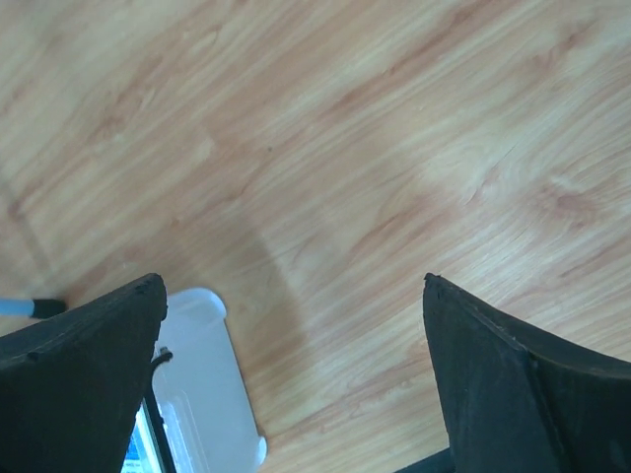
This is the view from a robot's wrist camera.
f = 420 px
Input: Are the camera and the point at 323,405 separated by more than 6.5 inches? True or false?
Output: true
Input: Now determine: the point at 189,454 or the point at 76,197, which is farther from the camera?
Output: the point at 76,197
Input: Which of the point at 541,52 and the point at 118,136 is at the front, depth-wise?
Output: the point at 541,52
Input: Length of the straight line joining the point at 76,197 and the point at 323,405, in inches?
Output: 10.9 inches
